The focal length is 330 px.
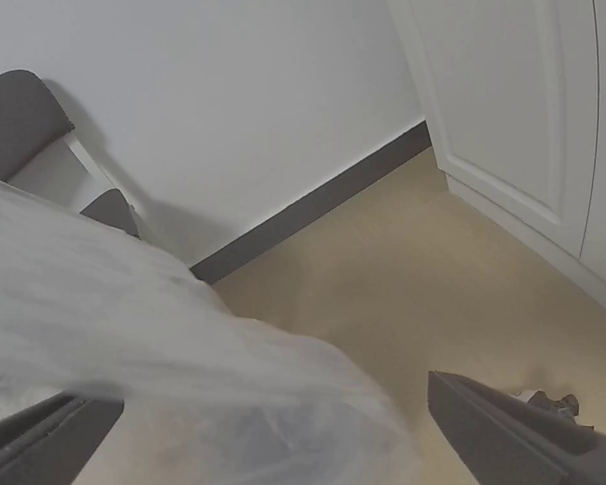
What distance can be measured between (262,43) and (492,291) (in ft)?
2.364

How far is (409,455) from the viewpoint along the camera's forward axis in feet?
1.572

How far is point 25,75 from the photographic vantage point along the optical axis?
0.494 metres

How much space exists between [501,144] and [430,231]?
0.301 meters

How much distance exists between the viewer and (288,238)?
99.1cm

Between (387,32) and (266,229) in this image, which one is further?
(266,229)

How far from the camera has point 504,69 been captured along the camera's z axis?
1.301 ft

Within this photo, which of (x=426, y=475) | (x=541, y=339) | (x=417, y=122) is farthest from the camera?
(x=417, y=122)

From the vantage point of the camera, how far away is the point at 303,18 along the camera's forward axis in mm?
673

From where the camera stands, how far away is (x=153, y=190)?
0.783 metres

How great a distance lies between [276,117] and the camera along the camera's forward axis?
0.789m

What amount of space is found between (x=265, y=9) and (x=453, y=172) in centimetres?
56.6

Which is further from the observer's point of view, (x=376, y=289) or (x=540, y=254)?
(x=376, y=289)

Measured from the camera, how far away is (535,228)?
551 mm

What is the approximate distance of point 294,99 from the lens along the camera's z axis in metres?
0.779

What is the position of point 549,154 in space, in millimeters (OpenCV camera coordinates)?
(364, -120, 418)

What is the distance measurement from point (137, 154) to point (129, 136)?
0.161 ft

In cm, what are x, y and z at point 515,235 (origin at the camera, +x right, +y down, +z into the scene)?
(45.7, -0.8, 65.5)

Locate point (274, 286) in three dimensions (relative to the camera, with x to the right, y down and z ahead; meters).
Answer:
(-0.076, 0.117, 0.881)

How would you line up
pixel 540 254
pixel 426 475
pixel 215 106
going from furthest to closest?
pixel 215 106, pixel 540 254, pixel 426 475

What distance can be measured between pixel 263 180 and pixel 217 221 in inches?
6.64

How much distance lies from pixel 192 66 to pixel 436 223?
2.235ft

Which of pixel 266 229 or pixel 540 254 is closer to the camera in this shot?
pixel 540 254
